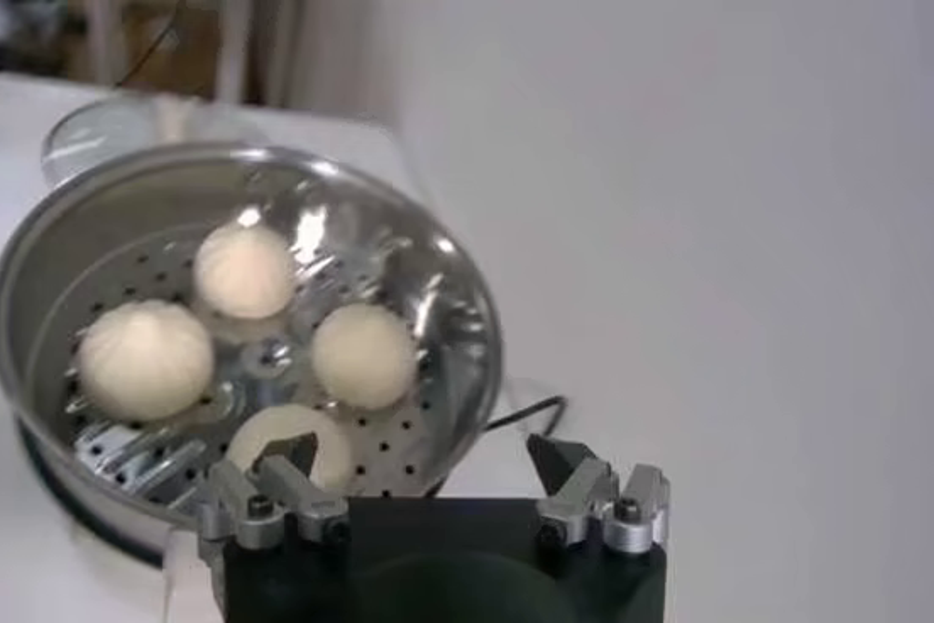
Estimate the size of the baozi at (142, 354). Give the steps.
Real size ≈ 7.3 cm
Edge pixels: (128, 303), (161, 418)
Size in the image = √((161 − 128)² + (418 − 303)²) = 120 px
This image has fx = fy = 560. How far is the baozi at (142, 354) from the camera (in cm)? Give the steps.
Depth = focal length × real size ÷ size in the image = 560 × 7.3 ÷ 120 = 34.1 cm
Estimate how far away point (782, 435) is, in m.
0.354
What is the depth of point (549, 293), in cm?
57.7
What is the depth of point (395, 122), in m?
0.922
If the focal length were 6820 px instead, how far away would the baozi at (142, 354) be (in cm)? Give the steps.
Depth = focal length × real size ÷ size in the image = 6820 × 7.3 ÷ 120 = 414.9 cm
